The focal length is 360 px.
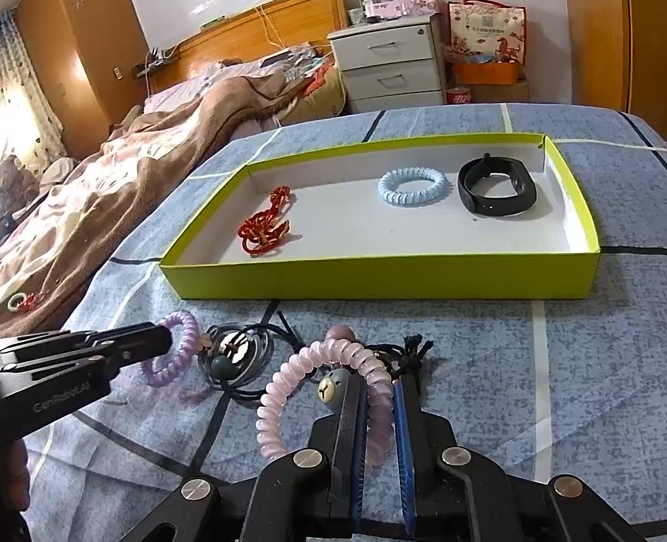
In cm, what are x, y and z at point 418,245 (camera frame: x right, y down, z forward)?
(5.4, -1.7, 22.5)

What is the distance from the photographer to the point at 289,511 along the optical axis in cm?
5.7

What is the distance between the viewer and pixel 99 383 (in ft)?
0.432

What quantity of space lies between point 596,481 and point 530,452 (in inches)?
1.26

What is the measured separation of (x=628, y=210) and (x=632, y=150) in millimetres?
118

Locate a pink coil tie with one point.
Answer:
(313, 362)

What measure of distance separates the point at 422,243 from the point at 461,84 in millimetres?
1477

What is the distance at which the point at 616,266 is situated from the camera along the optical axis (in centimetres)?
16.4

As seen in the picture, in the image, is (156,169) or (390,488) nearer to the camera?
(390,488)

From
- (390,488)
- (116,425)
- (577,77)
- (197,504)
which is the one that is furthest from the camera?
(577,77)

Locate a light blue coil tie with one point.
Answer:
(412, 184)

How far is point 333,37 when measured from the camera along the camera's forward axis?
3.906 ft

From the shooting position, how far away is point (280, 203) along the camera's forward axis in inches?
12.45

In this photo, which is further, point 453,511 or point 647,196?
point 647,196

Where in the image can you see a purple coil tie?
(168, 366)

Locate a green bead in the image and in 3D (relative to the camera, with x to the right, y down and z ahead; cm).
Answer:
(221, 366), at (-6.3, 5.2, 19.0)

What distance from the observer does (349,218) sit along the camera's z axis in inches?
10.64

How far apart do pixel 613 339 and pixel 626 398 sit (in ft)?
0.109

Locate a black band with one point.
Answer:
[497, 187]

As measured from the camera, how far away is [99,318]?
0.282 meters

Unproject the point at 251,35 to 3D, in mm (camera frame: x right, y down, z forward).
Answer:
(-480, -1279, 1633)

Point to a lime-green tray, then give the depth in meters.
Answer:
[380,287], 0.192 meters

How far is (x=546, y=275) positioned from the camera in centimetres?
15.4
